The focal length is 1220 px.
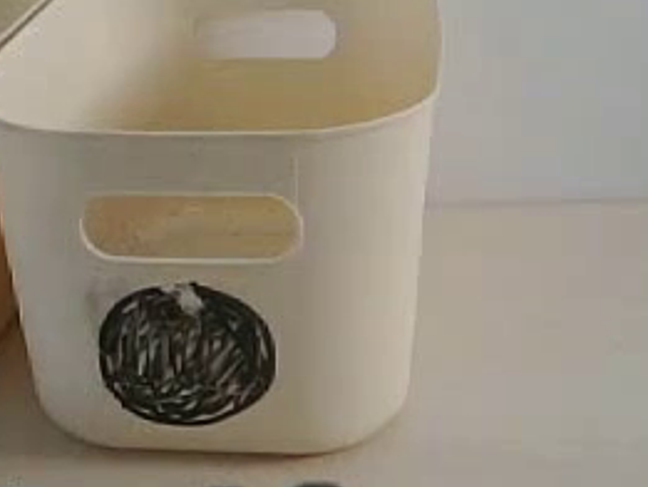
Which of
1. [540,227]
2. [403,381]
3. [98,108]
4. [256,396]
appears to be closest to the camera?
[256,396]

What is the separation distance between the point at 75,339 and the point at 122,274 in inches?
1.52

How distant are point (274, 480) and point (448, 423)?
0.080 meters

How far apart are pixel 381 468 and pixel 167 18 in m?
0.275

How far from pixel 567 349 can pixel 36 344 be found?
23.8 cm

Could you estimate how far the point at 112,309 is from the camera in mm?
452

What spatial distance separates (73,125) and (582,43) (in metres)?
0.274

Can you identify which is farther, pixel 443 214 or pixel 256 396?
pixel 443 214

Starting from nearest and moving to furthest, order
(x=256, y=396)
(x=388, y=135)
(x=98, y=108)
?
(x=388, y=135)
(x=256, y=396)
(x=98, y=108)

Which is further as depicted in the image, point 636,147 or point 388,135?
point 636,147

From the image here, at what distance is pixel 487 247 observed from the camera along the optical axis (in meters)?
0.654

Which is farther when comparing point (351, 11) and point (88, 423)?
point (351, 11)

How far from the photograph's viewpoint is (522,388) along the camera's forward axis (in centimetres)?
53.2

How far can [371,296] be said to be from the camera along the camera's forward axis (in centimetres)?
45.5

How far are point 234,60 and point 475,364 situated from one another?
213 millimetres

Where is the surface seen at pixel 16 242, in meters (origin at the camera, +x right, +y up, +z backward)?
(-0.115, 0.000, -0.453)

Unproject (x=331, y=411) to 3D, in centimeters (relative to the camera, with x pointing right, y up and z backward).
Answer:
(0.3, -6.5, -47.6)

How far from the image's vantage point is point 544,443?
0.496 metres

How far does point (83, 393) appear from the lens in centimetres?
47.8

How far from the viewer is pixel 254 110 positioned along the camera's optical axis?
65.5cm

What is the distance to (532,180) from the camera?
2.279ft

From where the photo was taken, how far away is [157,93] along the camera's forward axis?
25.38 inches

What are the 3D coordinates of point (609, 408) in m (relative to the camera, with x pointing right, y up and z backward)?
(0.119, -0.069, -0.517)
